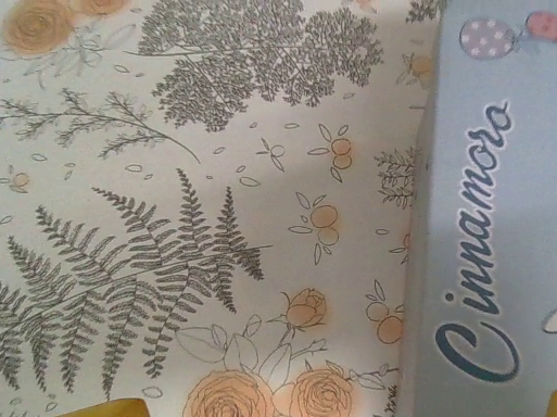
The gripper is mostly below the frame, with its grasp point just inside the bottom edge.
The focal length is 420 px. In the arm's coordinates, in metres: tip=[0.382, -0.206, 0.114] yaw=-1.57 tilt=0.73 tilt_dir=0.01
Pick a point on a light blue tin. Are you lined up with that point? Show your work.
Light blue tin: at (531, 217)
Spot straight below the gripper: (348, 398)
Gap right in the picture ≈ 0.054 m
Gap up in the picture ≈ 0.051 m
Picture right, in the arm's axes = (cos(yaw), sin(yaw)) = (cos(-1.57), sin(-1.57)) = (0.001, -1.000)
Picture up, in the arm's axes = (-sin(yaw), cos(yaw)) = (1.000, 0.001)
Move = gap right × picture right + gap up × picture up = 0.054 × (0.001, -1.000) + 0.051 × (1.000, 0.001) = (0.051, -0.054) m
Target = tip + move = (0.382, -0.206) + (0.051, -0.054) = (0.433, -0.260) m
Length of the move = √(0.051² + (-0.054)²) = 0.074 m
Lined up (within 0.02 m)? 0.074 ≥ 0.02, so no
